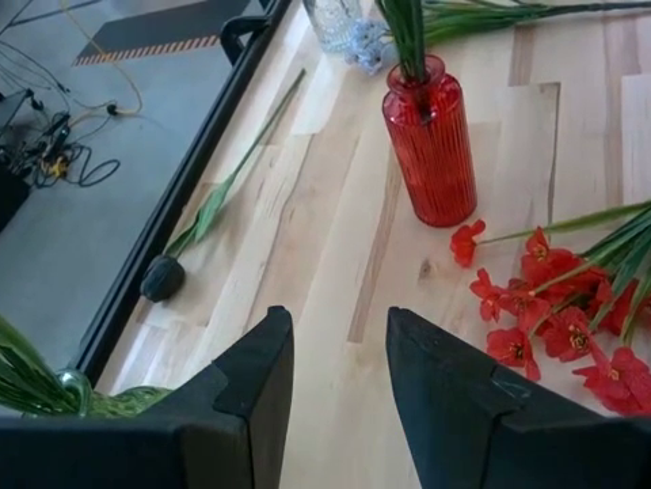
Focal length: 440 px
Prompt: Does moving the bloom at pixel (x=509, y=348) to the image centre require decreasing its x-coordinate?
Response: Yes

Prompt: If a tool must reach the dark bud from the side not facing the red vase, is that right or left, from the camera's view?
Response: Left

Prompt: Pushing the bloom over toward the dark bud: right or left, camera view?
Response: Left

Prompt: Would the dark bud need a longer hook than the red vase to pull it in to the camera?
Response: Yes

